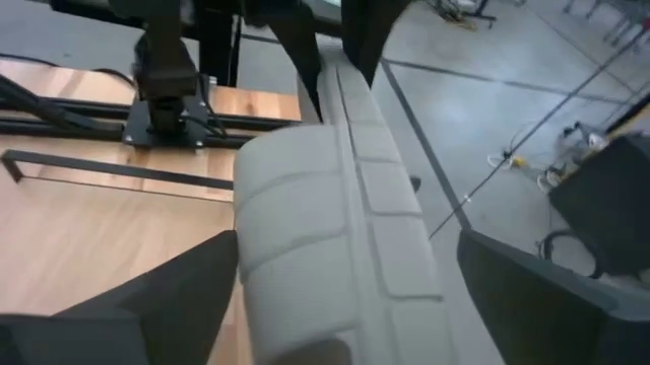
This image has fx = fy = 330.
quick check: point (456, 98) or point (118, 120) closer to cam? Answer in a sentence.
Point (118, 120) is closer to the camera.

Point (365, 62) is how far from the camera? Answer in a sentence.
It's roughly 16 cm from the lens.

Given point (527, 107) and point (251, 58), return the one farther from the camera. Answer in a sentence.
Point (527, 107) is further away.

From this vantage point, how far off is point (459, 298)? Tell me briefly.
151 cm or so.

How much is the distance from point (365, 62) to point (118, 120)? Tell me briefly.
About 55 cm.

Please report the distance between the lens and point (517, 199). Answer in a sentence.
I'd estimate 210 cm.

